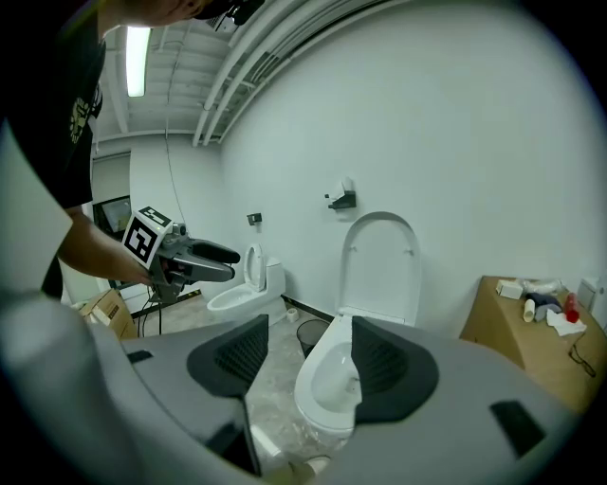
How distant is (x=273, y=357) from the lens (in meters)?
0.952

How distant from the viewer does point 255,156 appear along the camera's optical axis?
1452 millimetres

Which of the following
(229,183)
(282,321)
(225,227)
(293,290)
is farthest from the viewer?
(225,227)

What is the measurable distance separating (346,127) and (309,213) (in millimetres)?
674

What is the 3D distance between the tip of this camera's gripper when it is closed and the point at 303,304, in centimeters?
149.6

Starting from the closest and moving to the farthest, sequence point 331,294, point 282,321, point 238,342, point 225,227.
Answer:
point 238,342, point 331,294, point 282,321, point 225,227

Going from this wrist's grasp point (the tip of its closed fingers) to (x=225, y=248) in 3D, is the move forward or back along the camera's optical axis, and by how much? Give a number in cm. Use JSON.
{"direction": "forward", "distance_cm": 17.2}

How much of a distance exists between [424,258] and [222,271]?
0.901m

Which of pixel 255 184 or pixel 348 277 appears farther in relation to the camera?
pixel 255 184

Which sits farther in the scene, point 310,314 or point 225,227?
point 225,227

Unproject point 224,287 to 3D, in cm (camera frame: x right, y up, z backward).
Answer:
(-102.7, -52.3, -166.5)

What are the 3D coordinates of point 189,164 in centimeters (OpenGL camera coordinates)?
(-195.6, 140.8, -184.3)

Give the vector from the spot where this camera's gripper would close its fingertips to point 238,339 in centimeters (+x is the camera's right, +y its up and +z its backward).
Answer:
(-2.8, 0.4, 4.3)

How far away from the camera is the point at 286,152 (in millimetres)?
1125

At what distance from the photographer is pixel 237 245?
93.83 inches

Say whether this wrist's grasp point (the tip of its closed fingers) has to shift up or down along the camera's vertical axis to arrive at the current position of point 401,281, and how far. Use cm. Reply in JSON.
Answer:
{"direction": "down", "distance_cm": 10.6}

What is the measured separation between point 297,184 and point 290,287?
3.562 ft

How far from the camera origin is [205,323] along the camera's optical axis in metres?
1.359

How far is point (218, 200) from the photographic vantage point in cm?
227.9

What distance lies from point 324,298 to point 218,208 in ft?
7.611

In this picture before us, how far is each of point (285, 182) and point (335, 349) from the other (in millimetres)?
1281

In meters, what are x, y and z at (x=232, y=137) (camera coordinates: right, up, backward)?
(-1.090, 1.669, -1.738)

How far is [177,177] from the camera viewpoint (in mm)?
1749

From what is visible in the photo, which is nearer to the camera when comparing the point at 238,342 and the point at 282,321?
the point at 238,342

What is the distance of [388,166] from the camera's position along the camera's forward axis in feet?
2.166

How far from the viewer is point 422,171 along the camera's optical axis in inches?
21.65

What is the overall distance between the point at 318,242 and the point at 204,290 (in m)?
1.551
